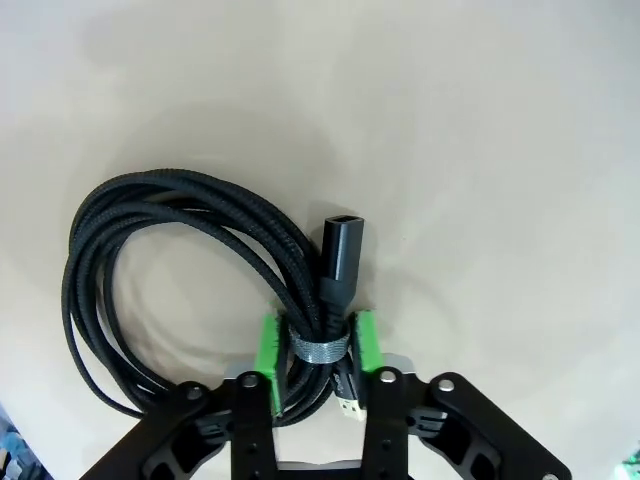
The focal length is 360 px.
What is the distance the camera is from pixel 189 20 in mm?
107

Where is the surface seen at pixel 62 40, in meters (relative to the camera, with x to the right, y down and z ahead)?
(-0.110, -0.088, 0.108)

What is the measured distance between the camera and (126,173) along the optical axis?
0.426ft

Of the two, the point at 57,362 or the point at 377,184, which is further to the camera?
the point at 57,362

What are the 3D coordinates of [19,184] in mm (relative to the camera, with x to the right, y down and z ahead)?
(-149, -30, 133)

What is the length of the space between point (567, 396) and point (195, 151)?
233mm

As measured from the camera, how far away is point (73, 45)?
0.358 ft

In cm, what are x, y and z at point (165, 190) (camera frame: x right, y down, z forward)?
(-5.6, -2.0, 12.3)

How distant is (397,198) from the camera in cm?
12.9

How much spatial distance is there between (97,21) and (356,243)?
13.7cm

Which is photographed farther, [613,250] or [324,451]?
[324,451]

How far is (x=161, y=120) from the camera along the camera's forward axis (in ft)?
0.40

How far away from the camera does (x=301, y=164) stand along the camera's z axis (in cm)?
12.6

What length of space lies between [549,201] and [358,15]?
102 millimetres

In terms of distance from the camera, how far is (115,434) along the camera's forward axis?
0.654ft

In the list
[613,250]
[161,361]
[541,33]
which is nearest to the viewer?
[541,33]

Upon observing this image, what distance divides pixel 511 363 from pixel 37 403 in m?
0.33

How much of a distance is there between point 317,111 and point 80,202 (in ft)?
0.36

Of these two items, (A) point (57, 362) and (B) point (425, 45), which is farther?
(A) point (57, 362)

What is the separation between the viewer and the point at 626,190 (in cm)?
11.9

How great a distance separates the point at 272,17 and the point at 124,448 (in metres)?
0.14

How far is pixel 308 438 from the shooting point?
0.596 ft

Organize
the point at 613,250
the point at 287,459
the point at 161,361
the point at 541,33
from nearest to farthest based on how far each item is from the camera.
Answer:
1. the point at 541,33
2. the point at 613,250
3. the point at 161,361
4. the point at 287,459
